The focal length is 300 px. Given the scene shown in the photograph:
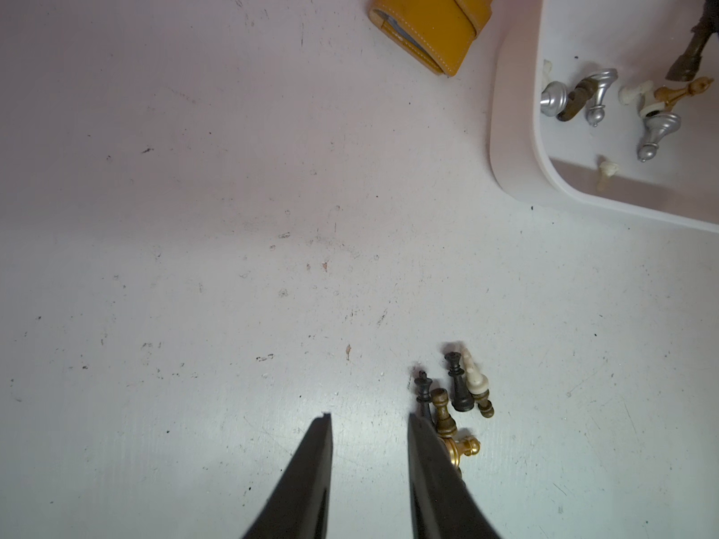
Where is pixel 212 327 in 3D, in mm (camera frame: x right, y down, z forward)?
(-99, 37, 207)

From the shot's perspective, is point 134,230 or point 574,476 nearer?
point 134,230

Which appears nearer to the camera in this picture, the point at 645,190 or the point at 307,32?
the point at 307,32

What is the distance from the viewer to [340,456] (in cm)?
22.9

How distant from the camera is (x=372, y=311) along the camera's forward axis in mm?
233

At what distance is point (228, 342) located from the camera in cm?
21.0

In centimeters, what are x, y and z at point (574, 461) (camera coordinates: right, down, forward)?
(20.4, 17.0, 28.3)

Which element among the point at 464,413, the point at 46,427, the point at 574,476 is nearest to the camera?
the point at 46,427

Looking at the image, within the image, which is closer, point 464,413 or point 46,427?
point 46,427

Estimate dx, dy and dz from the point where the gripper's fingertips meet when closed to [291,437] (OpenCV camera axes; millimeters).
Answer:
(-51, 65, 125)

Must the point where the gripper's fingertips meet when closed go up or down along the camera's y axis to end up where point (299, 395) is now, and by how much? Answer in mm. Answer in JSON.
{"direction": "down", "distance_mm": 36}

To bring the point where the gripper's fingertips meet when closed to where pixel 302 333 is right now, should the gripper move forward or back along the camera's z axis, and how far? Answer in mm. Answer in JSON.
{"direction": "forward", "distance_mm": 125}

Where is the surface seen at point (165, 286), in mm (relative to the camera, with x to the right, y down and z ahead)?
(-126, 10, 200)

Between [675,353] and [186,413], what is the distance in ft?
1.522

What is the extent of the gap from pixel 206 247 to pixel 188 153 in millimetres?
59

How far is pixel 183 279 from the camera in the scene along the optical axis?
0.664 feet

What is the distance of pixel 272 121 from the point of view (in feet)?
0.700

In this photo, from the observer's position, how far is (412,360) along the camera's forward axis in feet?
0.793

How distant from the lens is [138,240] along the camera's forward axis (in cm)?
19.6

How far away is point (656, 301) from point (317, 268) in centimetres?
35.1

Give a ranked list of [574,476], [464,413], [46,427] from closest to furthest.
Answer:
1. [46,427]
2. [464,413]
3. [574,476]

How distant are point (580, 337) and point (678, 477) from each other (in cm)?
20.3

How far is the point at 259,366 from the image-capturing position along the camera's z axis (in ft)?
0.704

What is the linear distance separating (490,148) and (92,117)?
0.279 m

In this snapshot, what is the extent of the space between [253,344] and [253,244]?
65 mm

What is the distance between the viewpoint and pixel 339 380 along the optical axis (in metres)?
0.228

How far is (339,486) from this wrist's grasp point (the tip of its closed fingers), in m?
0.170
